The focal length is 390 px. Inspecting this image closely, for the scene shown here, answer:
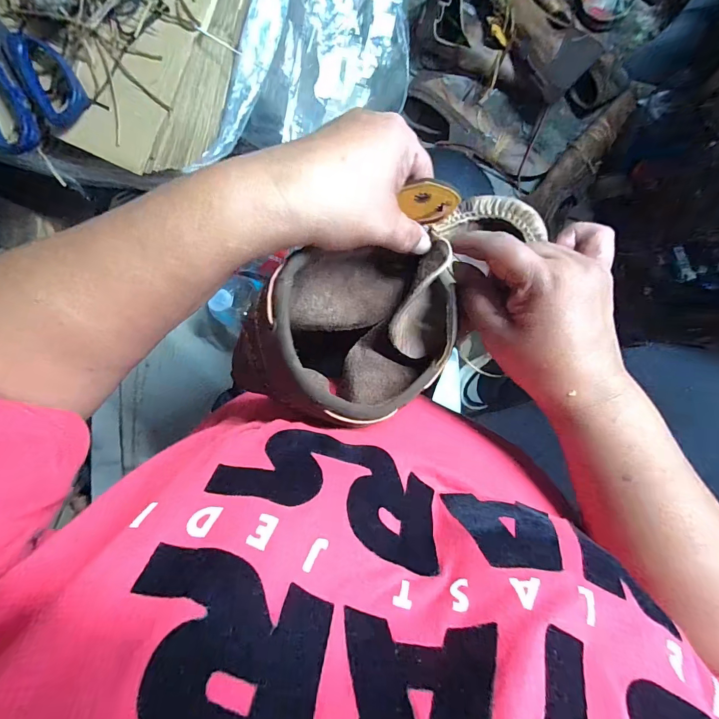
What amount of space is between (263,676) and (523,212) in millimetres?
286

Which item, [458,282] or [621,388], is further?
[458,282]

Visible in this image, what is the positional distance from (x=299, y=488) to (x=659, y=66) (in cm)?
87.0

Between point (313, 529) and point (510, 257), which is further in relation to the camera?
point (510, 257)

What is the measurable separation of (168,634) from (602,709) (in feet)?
0.478

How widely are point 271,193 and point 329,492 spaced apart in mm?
136

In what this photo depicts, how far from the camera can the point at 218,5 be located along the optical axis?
0.291 m

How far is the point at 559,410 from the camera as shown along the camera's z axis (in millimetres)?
242

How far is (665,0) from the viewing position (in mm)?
637

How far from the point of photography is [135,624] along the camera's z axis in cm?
11.8

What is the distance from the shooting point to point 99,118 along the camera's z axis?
0.295 meters

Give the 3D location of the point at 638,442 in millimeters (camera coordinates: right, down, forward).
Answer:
(157, 46, 231)

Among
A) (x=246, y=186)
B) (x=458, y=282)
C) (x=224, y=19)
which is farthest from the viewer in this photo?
(x=224, y=19)

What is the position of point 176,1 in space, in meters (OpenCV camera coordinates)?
(-0.141, -0.276, 0.283)

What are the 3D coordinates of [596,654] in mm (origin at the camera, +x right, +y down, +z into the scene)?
(86, 107, 152)

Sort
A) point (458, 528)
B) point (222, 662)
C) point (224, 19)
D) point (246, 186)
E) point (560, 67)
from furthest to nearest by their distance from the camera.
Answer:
point (560, 67) > point (224, 19) > point (458, 528) > point (246, 186) > point (222, 662)

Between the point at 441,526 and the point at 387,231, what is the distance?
0.154 meters

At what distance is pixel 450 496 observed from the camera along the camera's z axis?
0.217 meters

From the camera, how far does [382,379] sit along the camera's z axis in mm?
266

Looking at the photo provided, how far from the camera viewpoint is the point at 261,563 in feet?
0.470

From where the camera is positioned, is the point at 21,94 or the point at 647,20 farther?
the point at 647,20

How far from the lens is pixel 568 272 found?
21.9 cm

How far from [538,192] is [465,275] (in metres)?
0.495
